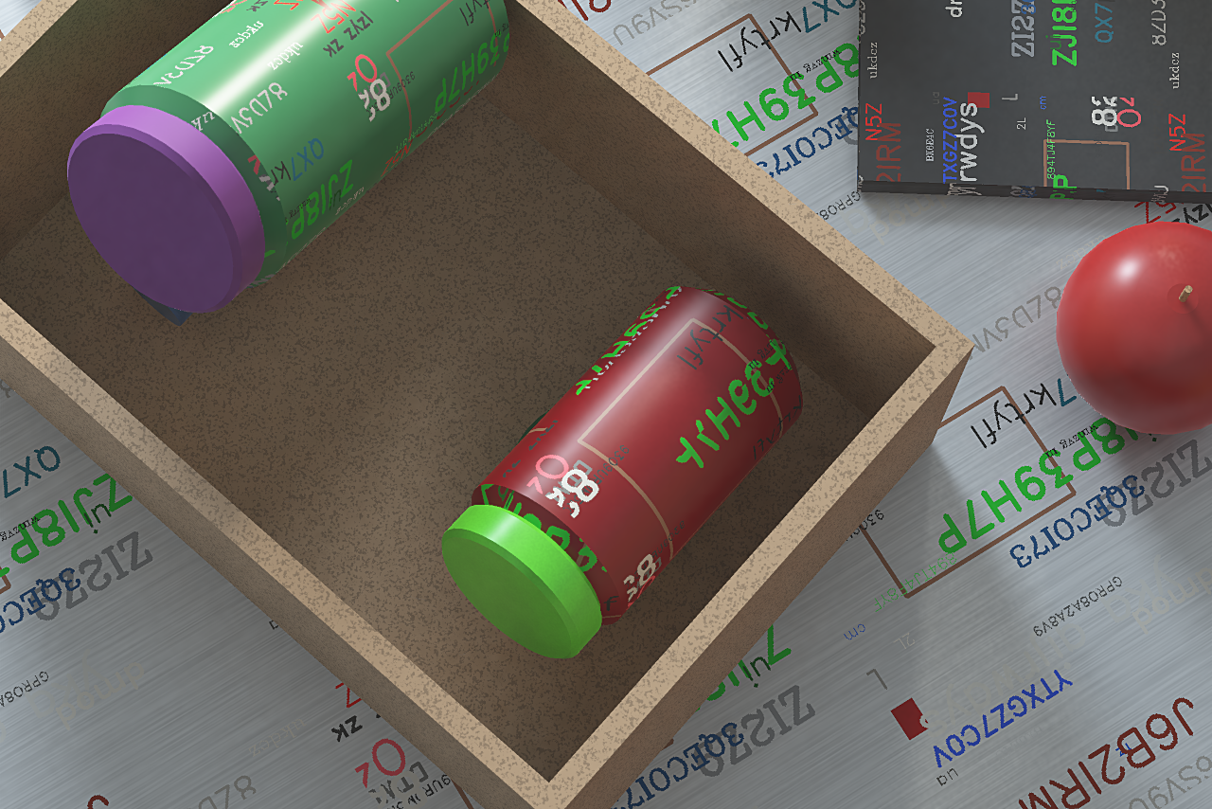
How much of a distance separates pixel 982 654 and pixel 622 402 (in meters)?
0.169

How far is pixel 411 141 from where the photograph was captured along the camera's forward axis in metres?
0.950

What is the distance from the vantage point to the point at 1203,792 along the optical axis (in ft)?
3.365

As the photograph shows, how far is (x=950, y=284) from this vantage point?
42.29 inches

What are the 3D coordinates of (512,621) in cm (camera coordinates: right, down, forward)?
(-3.0, 7.0, 97.3)

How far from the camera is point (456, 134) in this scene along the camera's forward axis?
1085 mm

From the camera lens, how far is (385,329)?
1.065m

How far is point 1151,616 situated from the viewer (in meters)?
1.042

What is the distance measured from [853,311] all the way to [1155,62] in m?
0.188

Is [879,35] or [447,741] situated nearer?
[447,741]

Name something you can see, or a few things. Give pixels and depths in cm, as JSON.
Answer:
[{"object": "jar", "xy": [270, 134], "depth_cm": 89.4}]

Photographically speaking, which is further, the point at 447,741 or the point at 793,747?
the point at 793,747

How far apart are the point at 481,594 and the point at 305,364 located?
0.133 meters

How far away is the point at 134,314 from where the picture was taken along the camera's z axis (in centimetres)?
106.6

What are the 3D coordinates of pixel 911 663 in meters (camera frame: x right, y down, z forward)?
(0.105, 0.089, 1.037)

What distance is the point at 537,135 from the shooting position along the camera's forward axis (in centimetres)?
107.9

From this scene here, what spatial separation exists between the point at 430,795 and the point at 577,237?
0.674 feet
